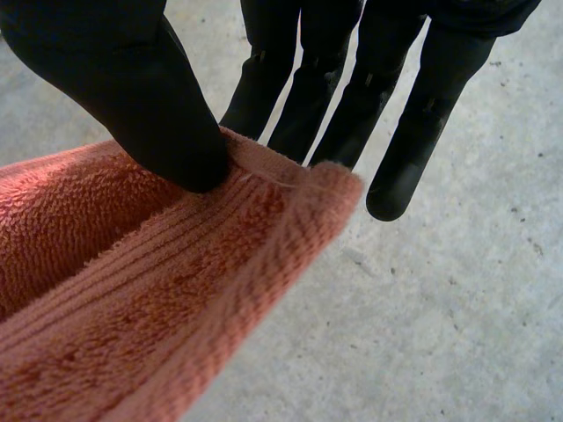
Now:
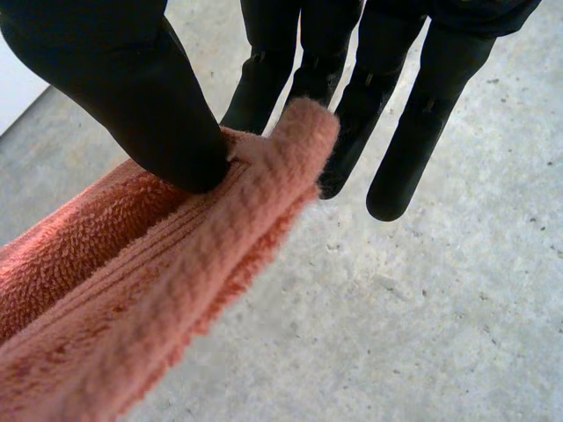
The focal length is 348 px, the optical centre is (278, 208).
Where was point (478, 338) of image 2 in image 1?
[441, 321]
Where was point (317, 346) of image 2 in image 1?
[275, 312]
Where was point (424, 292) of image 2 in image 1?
[393, 270]
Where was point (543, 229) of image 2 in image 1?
[523, 220]
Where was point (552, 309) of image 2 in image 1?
[520, 301]
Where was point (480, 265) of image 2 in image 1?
[454, 249]
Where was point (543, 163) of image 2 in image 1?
[533, 154]
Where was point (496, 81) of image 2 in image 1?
[498, 63]
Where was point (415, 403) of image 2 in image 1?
[368, 380]
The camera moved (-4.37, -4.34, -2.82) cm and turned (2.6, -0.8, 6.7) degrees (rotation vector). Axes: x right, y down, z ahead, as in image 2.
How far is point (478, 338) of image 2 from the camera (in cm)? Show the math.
In image 1: (441, 321)
Lens distortion: small
Corrected for the turn = (441, 321) rotated by (-2.6, 0.8, -6.7) degrees = (463, 319)
Shift in y = 319 - 338 = -19 px
Pixels from centre = 319 - 208 = 111 px
Depth = (focal length * move down - pixels from centre * move ahead) / shift = (348 * (-4.34) - 111 * (-2.82)) / (-19) = (-1510.32 - (-313.02)) / (-19) = -1197.3 / (-19) = 63.0 cm
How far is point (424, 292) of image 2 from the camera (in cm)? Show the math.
In image 1: (393, 270)
Lens distortion: small
Corrected for the turn = (393, 270) rotated by (-2.6, 0.8, -6.7) degrees = (407, 272)
Shift in y = 272 - 292 = -20 px
Pixels from centre = 272 - 208 = 64 px
Depth = (focal length * move down - pixels from centre * move ahead) / shift = (348 * (-4.34) - 64 * (-2.82)) / (-20) = (-1510.32 - (-180.48)) / (-20) = -1329.84 / (-20) = 66.5 cm
